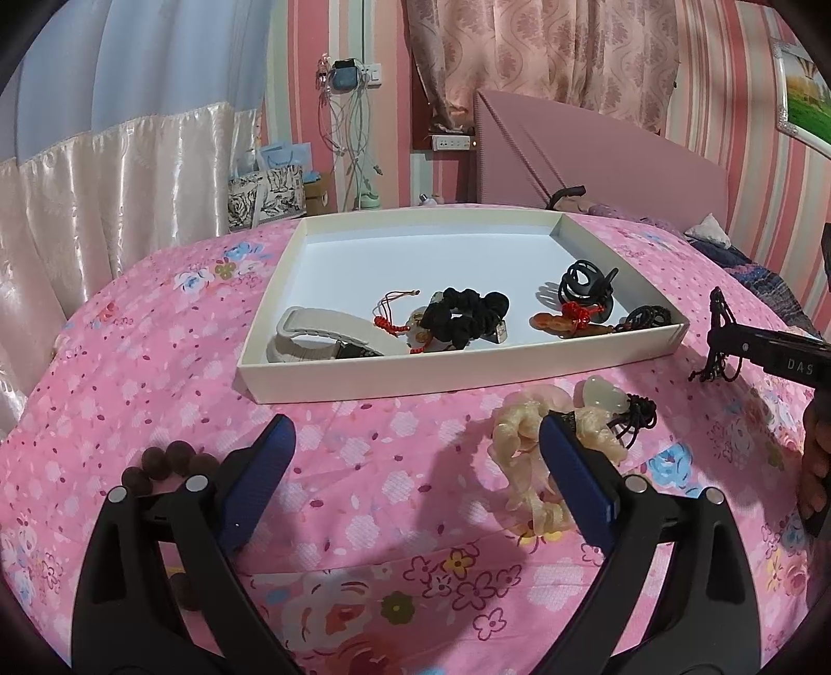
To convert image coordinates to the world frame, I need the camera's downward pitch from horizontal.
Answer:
40°
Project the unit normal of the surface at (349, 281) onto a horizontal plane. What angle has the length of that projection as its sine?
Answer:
0°
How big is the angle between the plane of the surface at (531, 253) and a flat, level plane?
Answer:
1°
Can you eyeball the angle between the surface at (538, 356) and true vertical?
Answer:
1°
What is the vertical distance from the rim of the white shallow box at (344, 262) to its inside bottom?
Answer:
28 millimeters
